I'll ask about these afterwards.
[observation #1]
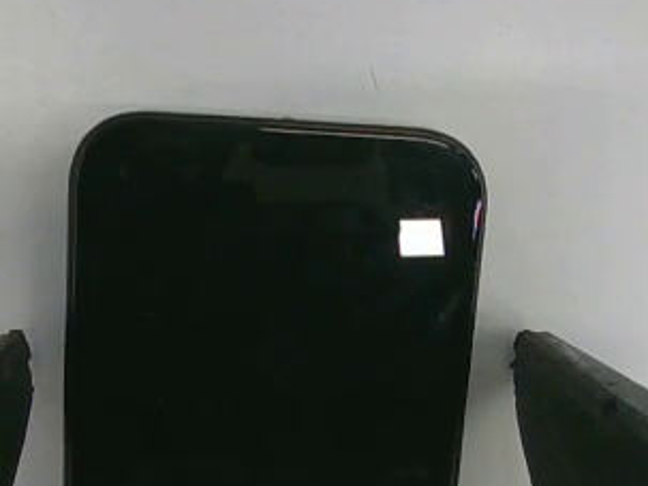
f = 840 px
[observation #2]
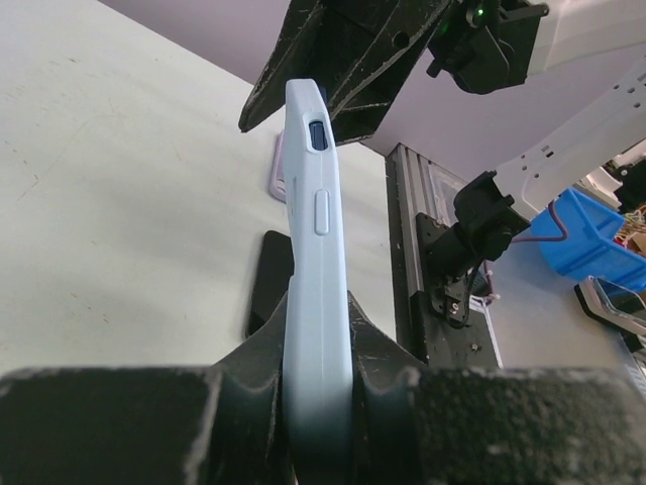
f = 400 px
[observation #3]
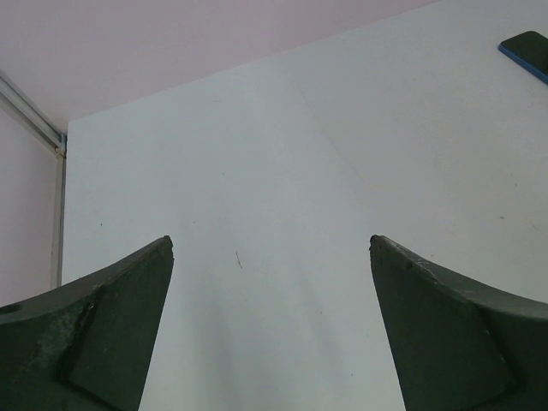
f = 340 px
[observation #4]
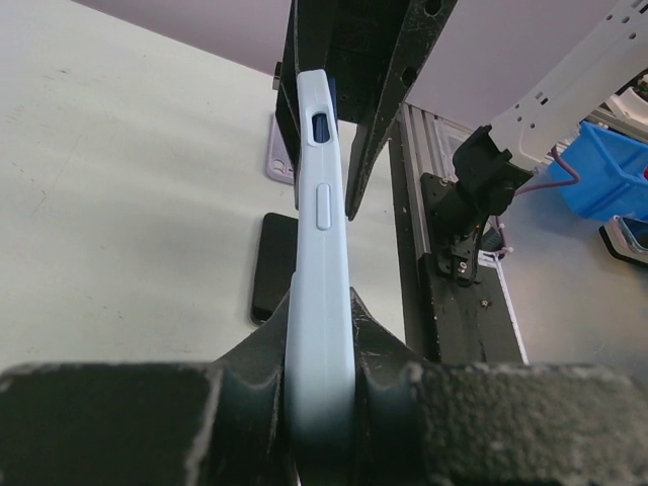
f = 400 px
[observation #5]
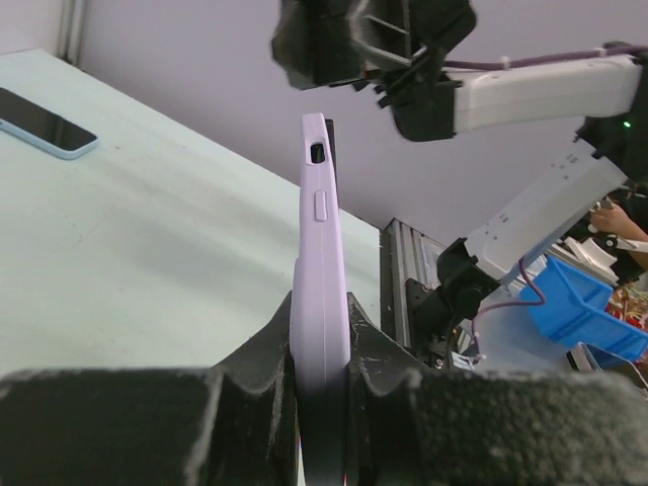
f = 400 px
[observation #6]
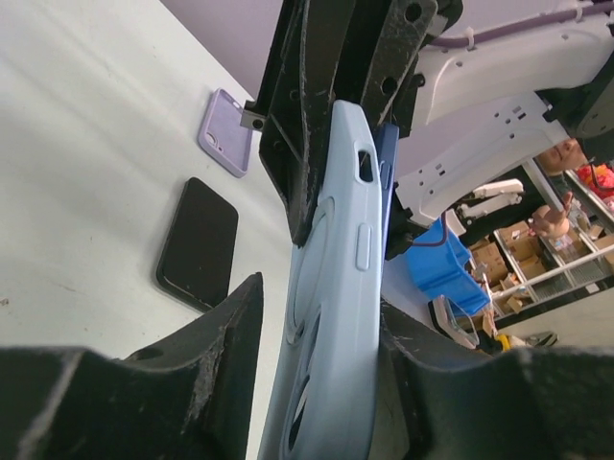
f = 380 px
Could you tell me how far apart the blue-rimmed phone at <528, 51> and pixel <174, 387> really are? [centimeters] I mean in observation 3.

72.2 cm

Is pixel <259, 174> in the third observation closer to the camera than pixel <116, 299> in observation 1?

no

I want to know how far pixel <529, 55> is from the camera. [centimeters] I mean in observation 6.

34.0 cm

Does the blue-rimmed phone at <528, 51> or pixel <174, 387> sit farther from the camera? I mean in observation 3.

the blue-rimmed phone at <528, 51>

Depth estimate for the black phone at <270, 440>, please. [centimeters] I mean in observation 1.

15.0 cm

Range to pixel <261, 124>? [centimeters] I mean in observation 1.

14.1 cm

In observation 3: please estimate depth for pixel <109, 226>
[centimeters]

49.1 cm

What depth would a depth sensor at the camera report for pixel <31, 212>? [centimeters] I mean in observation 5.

42.8 cm

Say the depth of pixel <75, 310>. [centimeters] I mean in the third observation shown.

7.9 cm

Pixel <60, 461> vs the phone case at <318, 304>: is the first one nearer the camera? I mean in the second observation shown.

yes

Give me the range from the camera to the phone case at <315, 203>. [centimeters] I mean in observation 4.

10.6 cm

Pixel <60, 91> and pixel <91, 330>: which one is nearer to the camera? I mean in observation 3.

pixel <91, 330>

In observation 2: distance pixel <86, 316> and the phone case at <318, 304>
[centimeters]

28.3 cm

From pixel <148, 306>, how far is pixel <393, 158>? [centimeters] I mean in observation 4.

44.7 cm

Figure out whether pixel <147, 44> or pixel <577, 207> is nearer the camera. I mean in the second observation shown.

pixel <147, 44>

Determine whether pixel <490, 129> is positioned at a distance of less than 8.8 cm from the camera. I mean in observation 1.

no

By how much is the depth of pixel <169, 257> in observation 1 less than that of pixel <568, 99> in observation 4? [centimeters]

25.8 cm

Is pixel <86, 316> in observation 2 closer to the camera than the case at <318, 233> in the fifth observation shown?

no

